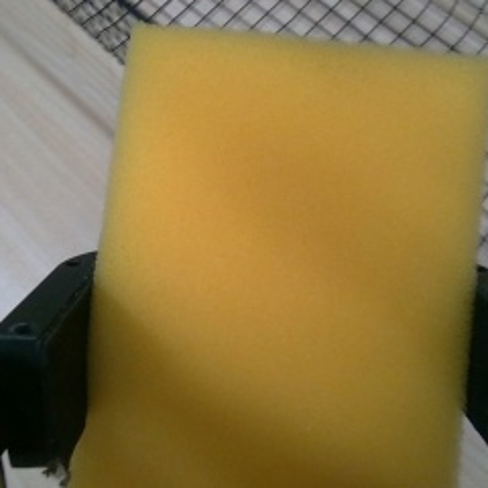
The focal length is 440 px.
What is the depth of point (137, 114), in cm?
7.8
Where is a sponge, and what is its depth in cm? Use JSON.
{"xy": [291, 267], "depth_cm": 7.6}
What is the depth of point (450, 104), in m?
0.08
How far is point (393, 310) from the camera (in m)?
0.08
